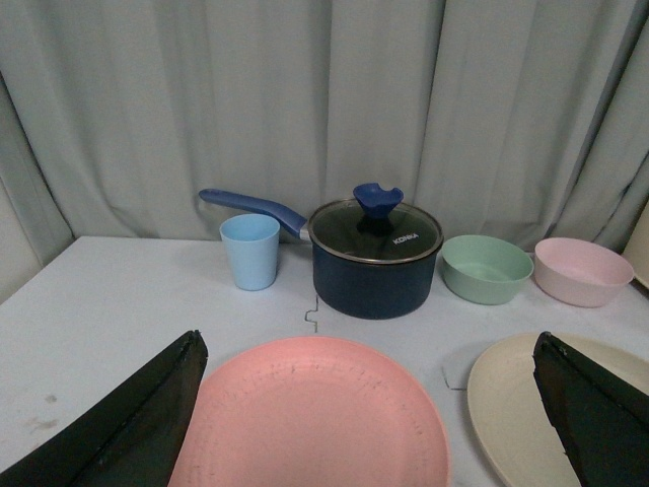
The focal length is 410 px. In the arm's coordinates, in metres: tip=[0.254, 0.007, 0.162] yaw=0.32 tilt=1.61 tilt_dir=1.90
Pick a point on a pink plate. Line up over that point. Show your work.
Pink plate: at (314, 416)
Where the gripper would land: below the image
Error right in the image ≈ -0.009 m
Error up in the image ≈ 0.181 m
Image right, in the arm's axes = (cos(yaw), sin(yaw)) = (cos(0.32), sin(0.32)) = (0.949, 0.315)
Image up, in the arm's axes = (-sin(yaw), cos(yaw)) = (-0.315, 0.949)
Move = error right × image right + error up × image up = -0.009 × (0.949, 0.315) + 0.181 × (-0.315, 0.949) = (-0.066, 0.169) m
Goal = tip + move = (0.254, 0.007) + (-0.066, 0.169) = (0.188, 0.176) m
Distance to move = √((-0.066)² + 0.169²) = 0.181 m
Lined up before the move (within 0.02 m)? 0.181 ≥ 0.02, so no
